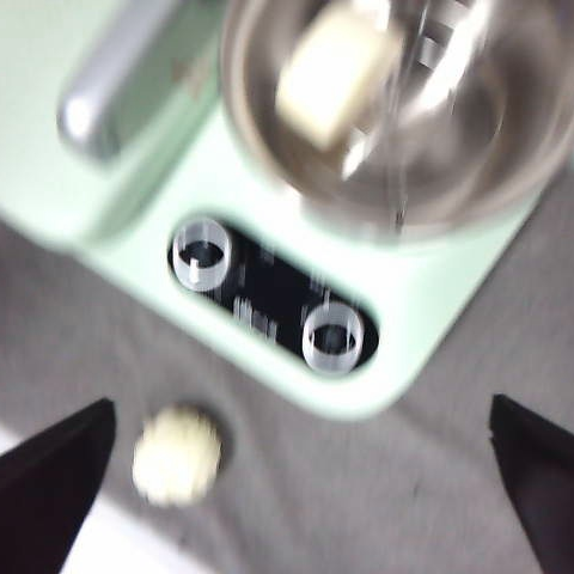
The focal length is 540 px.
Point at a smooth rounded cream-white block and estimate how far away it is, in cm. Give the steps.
Location: (342, 60)
Edges: (297, 44), (370, 97)
Span in the image = sqrt((370 - 297)^2 + (97 - 44)^2) = 90 px
Real span ≈ 4.0 cm
Depth = focal length * real span / span in the image = 540 * 4.0 / 90 = 24.0 cm
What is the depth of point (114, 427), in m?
0.126
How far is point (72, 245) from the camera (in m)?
0.293
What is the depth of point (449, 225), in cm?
21.7
